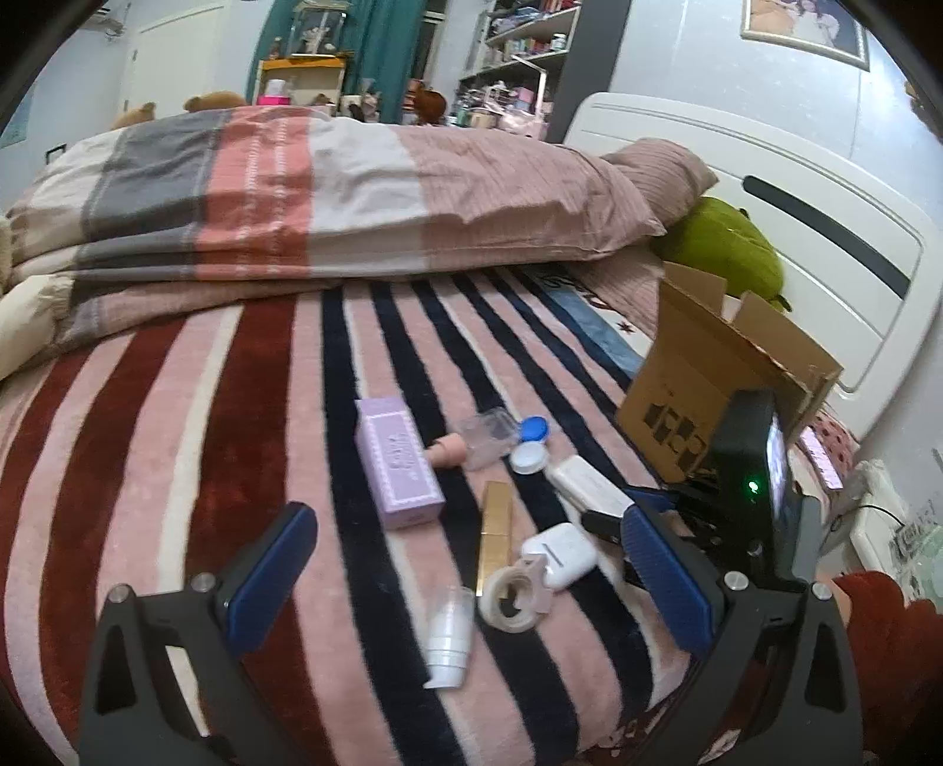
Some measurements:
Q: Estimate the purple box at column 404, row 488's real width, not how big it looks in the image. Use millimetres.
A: 43 millimetres.
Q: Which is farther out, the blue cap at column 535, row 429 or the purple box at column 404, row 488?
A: The blue cap.
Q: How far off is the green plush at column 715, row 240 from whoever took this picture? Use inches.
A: 22.8 inches.
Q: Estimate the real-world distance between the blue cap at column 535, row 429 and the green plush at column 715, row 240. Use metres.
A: 0.647 metres.
